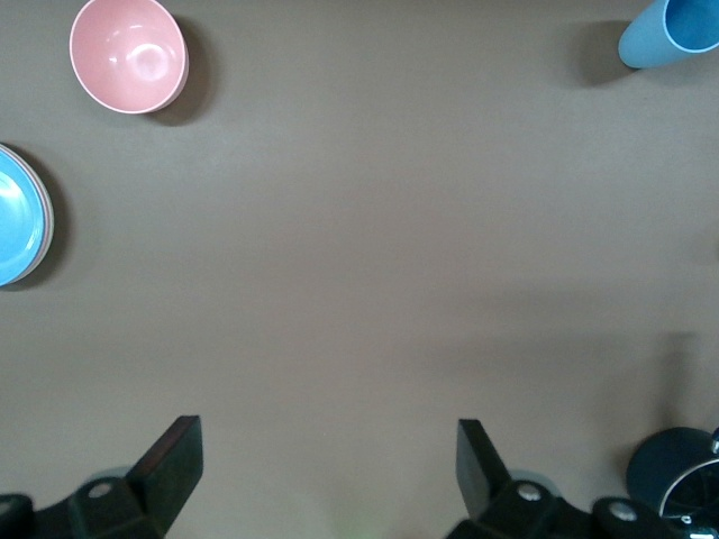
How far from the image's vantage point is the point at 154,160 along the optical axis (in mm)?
575

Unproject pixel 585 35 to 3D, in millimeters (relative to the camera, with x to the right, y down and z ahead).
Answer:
(282, -298, 543)

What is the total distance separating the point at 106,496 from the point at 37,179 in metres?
0.61

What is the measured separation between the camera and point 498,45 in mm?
546

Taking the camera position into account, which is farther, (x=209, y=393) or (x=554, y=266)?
(x=209, y=393)

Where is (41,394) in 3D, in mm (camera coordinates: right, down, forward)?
(-475, 183, 636)

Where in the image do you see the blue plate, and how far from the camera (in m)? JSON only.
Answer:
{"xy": [14, 231], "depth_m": 0.578}

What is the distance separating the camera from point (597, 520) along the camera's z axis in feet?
0.32

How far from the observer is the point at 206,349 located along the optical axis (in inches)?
24.46

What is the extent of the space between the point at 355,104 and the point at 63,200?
416 mm

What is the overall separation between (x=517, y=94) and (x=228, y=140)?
1.245ft

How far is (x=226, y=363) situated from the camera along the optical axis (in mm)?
624

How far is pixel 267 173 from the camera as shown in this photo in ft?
1.89

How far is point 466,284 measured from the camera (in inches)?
23.63

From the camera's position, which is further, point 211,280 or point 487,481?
point 211,280

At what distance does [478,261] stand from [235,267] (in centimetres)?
33.3

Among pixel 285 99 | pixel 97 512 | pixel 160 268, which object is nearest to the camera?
pixel 97 512

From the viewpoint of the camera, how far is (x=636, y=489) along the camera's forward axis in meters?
0.62
